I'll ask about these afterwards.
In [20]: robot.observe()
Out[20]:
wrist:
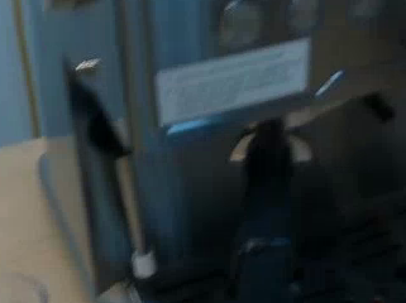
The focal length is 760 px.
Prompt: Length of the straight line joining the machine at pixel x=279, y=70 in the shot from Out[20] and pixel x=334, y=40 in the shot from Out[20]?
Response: 2.9 centimeters

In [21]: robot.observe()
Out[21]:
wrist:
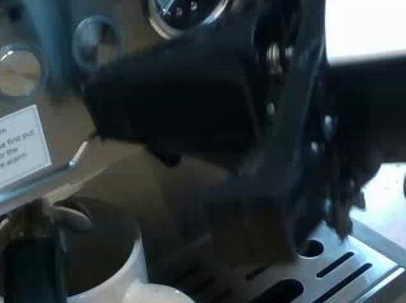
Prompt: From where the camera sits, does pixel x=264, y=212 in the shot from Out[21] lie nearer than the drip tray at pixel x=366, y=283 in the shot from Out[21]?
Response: Yes

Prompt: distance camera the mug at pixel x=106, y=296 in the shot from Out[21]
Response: 35.1 centimeters

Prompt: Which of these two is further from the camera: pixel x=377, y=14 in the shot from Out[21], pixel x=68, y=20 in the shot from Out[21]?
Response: Pixel x=68, y=20 in the shot from Out[21]

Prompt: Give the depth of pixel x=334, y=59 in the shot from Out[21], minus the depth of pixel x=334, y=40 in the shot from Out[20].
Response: -14.4 centimeters

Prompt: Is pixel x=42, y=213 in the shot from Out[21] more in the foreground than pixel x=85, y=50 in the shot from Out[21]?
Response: No

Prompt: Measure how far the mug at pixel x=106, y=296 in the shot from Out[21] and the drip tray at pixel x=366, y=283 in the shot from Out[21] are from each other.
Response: 18.6 centimeters

